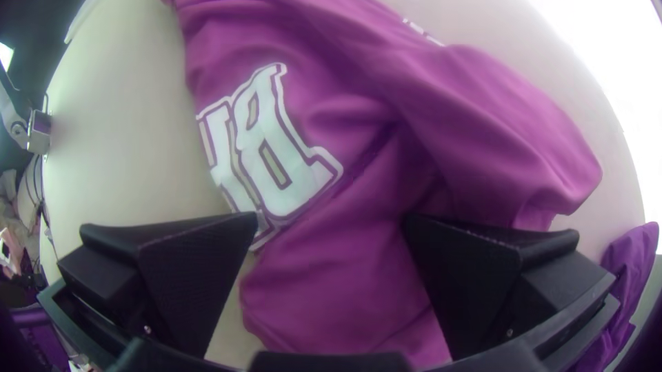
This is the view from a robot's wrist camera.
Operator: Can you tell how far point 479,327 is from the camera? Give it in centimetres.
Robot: 4.6 cm
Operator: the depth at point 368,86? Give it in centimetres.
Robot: 10.3 cm
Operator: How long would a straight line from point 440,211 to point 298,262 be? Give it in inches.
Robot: 2.5 in
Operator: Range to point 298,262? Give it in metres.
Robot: 0.088 m
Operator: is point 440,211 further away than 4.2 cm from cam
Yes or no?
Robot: yes
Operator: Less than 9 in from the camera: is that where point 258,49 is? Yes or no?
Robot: yes
